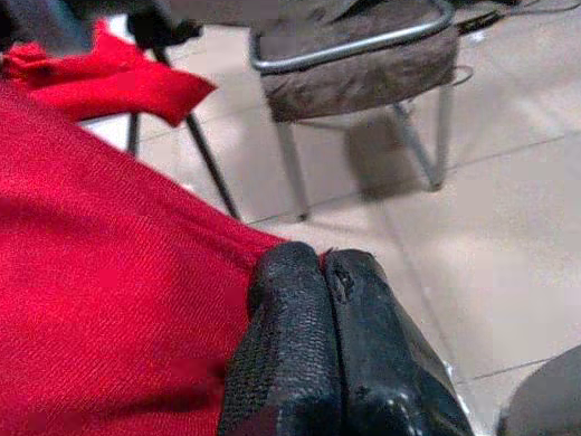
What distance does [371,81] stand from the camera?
86.4 centimetres

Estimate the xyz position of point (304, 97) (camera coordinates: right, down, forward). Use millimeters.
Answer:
(26, -225, 859)

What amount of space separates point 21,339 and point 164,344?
0.024 metres

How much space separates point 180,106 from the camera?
1.317 feet

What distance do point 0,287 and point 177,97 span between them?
1.118ft

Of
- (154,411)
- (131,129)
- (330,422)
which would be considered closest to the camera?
(330,422)

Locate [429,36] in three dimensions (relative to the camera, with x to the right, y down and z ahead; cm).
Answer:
(25.7, -33.6, 85.2)

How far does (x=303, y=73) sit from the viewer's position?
0.851 metres

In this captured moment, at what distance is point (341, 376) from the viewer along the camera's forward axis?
0.200 ft

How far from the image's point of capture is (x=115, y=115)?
0.376 meters

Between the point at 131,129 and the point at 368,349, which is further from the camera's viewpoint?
the point at 131,129

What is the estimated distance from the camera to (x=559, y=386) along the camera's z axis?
16.05 inches

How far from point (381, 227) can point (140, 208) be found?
89.7 cm

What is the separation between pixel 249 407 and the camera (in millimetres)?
57

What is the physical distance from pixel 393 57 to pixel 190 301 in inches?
33.63

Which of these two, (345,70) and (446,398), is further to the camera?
(345,70)

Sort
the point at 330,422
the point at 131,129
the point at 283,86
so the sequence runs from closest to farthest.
the point at 330,422 → the point at 131,129 → the point at 283,86

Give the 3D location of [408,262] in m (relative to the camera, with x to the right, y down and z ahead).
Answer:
(0.237, 0.090, 0.918)

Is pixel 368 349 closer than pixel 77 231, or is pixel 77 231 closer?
pixel 368 349

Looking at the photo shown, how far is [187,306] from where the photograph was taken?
0.088m

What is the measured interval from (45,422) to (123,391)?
0.041 ft

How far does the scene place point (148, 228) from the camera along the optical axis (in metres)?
0.094

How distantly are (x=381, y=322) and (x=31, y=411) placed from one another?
57mm
